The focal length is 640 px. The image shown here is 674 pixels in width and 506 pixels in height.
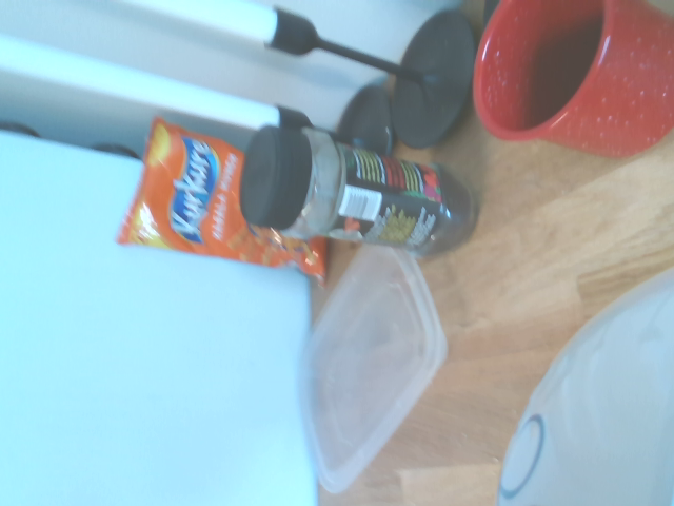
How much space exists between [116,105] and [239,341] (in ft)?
0.848

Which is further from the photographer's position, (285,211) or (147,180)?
(147,180)

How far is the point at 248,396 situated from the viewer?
1.970 ft

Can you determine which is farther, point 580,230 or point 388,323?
point 388,323

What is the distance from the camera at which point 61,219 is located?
0.584 m

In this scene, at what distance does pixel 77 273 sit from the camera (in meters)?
0.573

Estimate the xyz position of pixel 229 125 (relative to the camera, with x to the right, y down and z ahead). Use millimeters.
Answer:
(-109, -120, 630)

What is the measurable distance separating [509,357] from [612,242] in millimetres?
98

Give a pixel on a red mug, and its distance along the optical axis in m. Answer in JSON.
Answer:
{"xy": [563, 69], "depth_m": 0.369}

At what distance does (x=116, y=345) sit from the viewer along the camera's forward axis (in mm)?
565

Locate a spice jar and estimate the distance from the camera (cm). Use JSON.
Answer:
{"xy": [353, 200], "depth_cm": 39.7}

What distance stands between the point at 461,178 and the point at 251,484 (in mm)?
332

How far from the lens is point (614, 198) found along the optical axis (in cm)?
34.9

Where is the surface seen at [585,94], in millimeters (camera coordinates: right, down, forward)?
(110, -69, 288)

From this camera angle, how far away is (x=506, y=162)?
0.427 m

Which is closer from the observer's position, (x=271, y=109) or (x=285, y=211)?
(x=285, y=211)

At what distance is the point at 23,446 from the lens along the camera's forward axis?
508mm

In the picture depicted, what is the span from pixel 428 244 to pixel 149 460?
12.02 inches

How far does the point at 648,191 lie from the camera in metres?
0.332
